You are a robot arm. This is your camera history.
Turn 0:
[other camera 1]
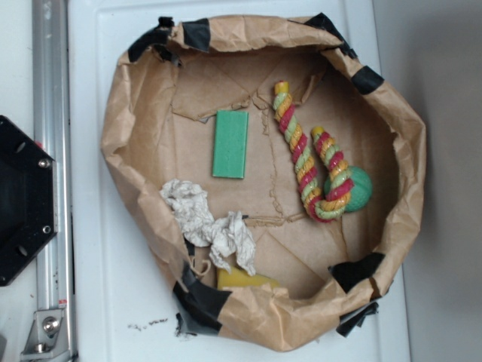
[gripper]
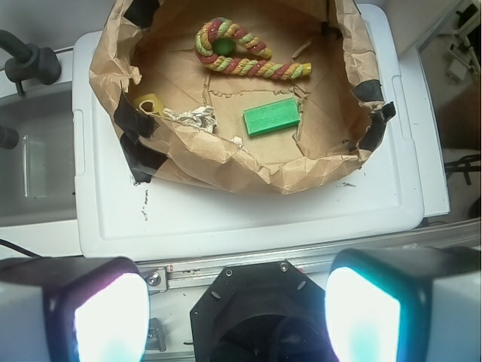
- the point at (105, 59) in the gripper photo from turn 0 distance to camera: 7.7 in
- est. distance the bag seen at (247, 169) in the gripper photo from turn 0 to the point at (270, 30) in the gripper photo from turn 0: 9.0 in
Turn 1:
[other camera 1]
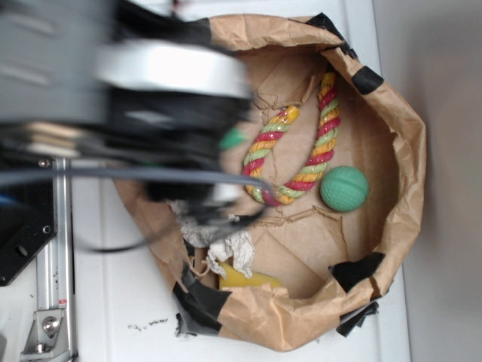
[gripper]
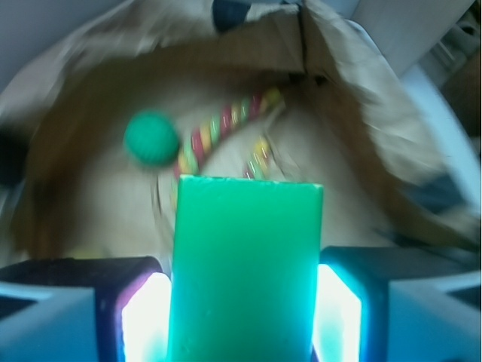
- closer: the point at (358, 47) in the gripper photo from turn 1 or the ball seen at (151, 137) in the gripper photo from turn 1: the point at (358, 47) in the gripper photo from turn 1
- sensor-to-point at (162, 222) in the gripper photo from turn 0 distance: 11.5 in
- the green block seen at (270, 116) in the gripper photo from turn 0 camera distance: 11.2 in
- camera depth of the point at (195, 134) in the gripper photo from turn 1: 8.5 in
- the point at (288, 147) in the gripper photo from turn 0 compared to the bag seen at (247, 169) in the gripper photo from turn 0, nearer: the bag seen at (247, 169) in the gripper photo from turn 0
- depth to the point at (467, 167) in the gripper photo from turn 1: 8.1 in
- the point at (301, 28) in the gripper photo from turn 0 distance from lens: 12.0 in
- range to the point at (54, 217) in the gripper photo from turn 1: 8.2 in
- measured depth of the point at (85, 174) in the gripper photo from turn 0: 11.8 in
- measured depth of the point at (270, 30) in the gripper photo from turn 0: 12.1 in
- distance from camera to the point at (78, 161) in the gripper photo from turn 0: 11.8 in
